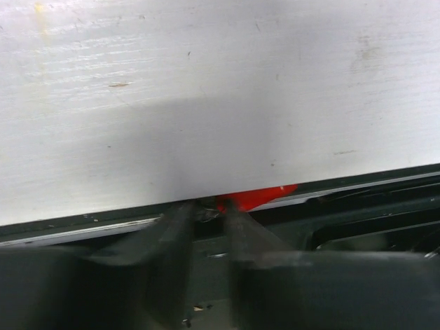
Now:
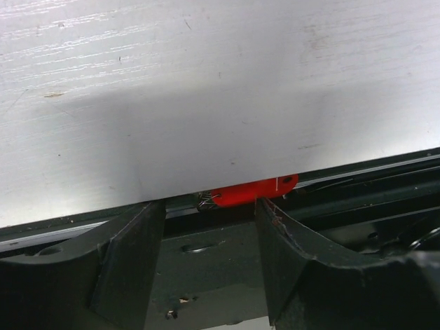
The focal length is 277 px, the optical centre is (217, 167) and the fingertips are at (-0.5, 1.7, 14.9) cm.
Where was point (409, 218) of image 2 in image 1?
[422, 230]
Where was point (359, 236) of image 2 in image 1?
[370, 245]
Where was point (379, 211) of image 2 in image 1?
[396, 222]
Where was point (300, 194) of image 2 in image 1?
[321, 202]
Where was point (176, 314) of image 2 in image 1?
[189, 323]
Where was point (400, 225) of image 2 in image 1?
[415, 237]
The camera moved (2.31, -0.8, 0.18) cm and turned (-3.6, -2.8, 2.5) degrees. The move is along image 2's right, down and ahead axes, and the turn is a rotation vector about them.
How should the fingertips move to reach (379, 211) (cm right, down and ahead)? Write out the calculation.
In image 1: (396, 222)
Lens distortion: small
Without the rotation = (396, 222) rotated by (3.6, 2.8, -2.5) degrees = (416, 197)
Shift in x = 416 - 379 = 37 px
Pixels from centre = 416 - 217 = 199 px
Depth = (focal length * move right - pixels from centre * move ahead) / shift = (277 * 2.31 - 199 * 0.18) / 37 = (639.87 - 35.82) / 37 = 604.05 / 37 = 16.3 cm
Right of the camera = (x - centre x) * depth / focal length = (379 - 217) * 16.3 / 277 = 9.5 cm
Down from the camera = (y - centre y) * depth / focal length = (211 - 167) * 16.3 / 277 = 2.6 cm
Offset = (right, down, depth) - fingertips = (9.5, 2.6, 16.3) - (-0.5, 1.7, 14.9) = (10.0, 0.9, 1.4) cm
Between the fingers? no
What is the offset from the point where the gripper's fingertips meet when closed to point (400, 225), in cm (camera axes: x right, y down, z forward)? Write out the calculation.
In image 1: (415, 237)
Lens distortion: small
Without the rotation = (415, 237) rotated by (3.6, 2.8, -2.5) degrees = (436, 212)
Shift in x = 436 - 400 = 36 px
Pixels from centre = 436 - 217 = 219 px
Depth = (focal length * move right - pixels from centre * move ahead) / shift = (277 * 2.31 - 219 * 0.18) / 36 = (639.87 - 39.42) / 36 = 600.45 / 36 = 16.7 cm
Right of the camera: about 11.2 cm
Down from the camera: about 3.6 cm
Offset = (right, down, depth) - fingertips = (11.2, 3.6, 16.7) - (-0.5, 1.7, 14.9) = (11.7, 1.9, 1.8) cm
Between the fingers? no
